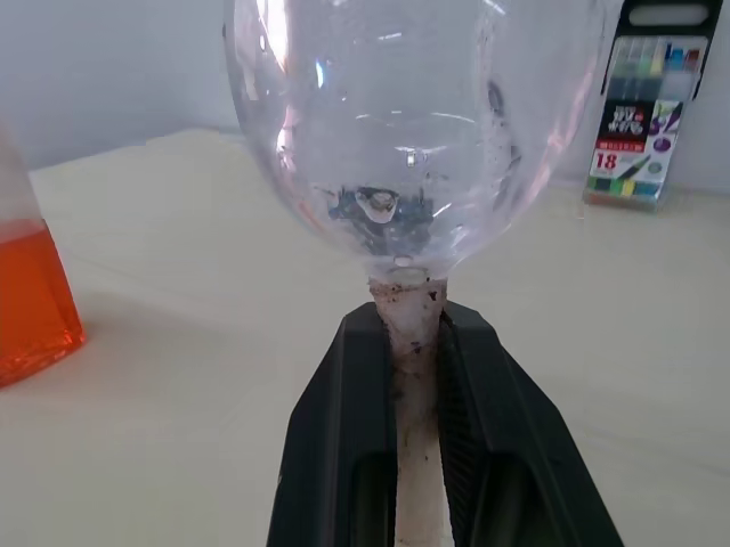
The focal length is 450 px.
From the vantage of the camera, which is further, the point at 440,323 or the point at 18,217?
the point at 18,217

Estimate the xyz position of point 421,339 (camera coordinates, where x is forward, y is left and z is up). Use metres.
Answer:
(0.080, -0.011, -0.012)

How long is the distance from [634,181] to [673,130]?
0.06 m

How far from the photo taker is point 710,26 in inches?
16.05

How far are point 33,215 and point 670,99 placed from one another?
20.19 inches

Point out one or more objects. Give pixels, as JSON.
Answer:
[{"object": "wine glass", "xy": [411, 125]}]

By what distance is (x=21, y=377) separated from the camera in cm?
24.1

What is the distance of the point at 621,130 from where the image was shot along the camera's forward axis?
0.43 metres

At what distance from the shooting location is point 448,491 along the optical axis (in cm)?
7.5

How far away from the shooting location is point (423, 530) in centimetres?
8.6

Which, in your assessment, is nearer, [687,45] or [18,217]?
[18,217]

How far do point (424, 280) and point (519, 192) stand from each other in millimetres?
26

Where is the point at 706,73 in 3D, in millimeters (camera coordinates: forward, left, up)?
(439, -342, 198)

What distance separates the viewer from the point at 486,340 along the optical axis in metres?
0.08

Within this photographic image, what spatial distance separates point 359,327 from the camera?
81mm

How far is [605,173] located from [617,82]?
0.09 meters

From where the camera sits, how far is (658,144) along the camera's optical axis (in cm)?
42.0

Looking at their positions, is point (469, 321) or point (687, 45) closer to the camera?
point (469, 321)
